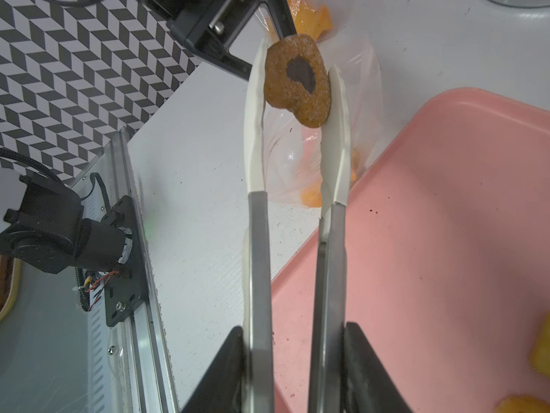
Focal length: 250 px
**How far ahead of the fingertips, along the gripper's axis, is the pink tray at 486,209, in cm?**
11.2

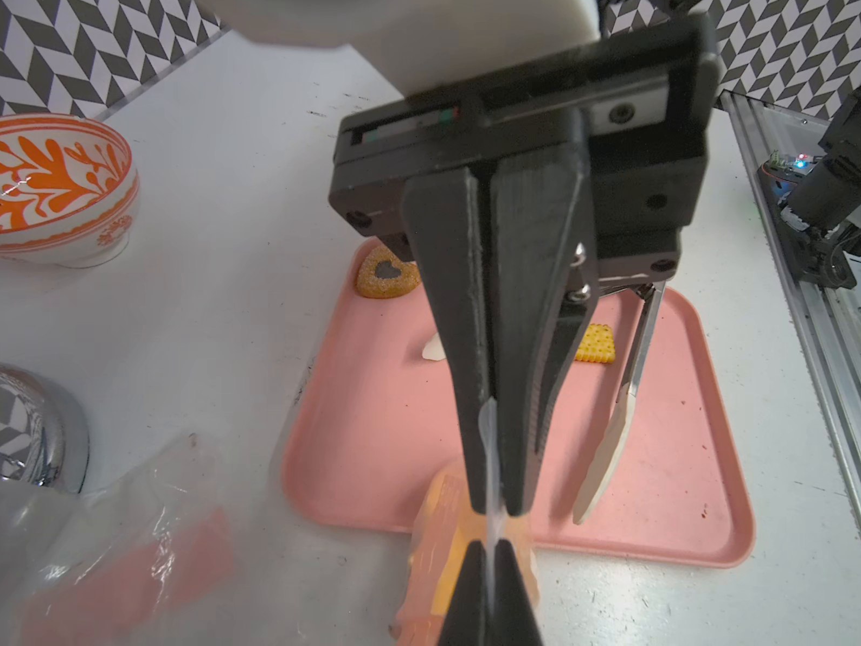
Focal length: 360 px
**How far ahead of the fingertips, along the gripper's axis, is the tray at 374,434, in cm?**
12.7

